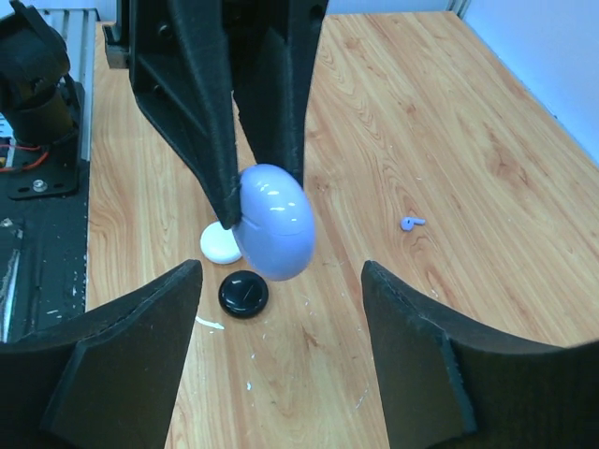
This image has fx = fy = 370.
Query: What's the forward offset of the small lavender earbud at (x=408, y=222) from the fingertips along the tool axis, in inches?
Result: 8.0 inches
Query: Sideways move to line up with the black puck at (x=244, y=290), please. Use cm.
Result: left 4.4 centimetres
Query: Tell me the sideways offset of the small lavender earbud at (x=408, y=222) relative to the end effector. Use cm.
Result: right 14.2 centimetres
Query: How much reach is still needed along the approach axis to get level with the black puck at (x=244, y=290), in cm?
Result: 9.7 centimetres
